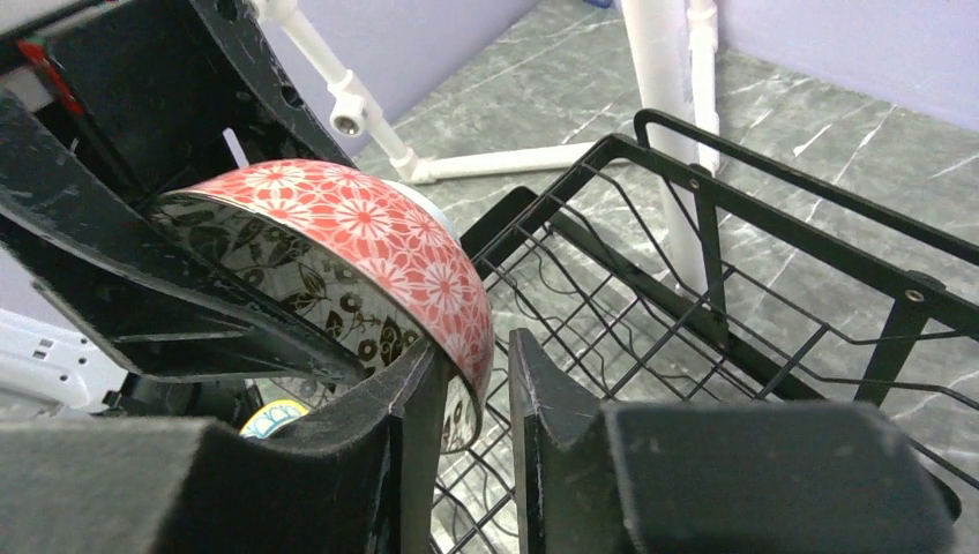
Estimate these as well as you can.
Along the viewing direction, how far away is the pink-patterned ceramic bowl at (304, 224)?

Around 0.117 m.

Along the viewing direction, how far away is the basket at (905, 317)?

Around 0.190 m.

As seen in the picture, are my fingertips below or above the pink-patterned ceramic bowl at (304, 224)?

Below.

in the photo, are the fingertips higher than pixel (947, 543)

Yes.

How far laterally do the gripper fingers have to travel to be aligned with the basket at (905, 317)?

Right: 0.162 m.

